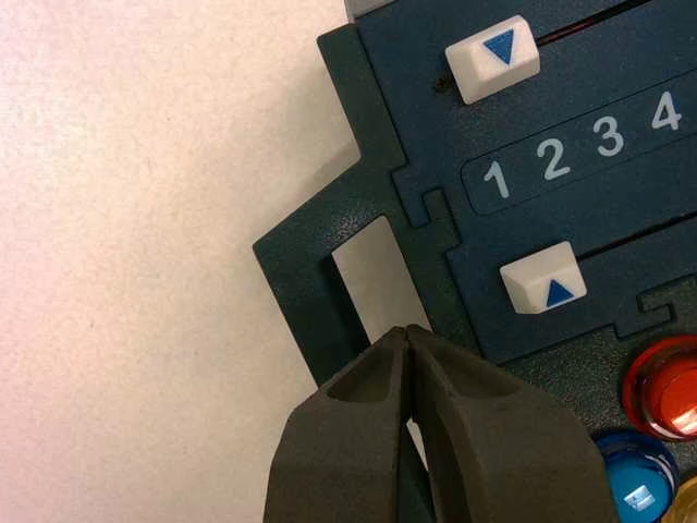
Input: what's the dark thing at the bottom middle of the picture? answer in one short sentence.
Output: it's the robot's dark, tapered gripper, with its tips close together.
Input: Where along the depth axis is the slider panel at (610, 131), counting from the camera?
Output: Approximately 109 mm.
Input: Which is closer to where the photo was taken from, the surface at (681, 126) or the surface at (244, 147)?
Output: The surface at (681, 126).
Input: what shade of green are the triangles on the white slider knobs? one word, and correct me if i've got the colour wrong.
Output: blue
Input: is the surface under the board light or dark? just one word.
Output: light
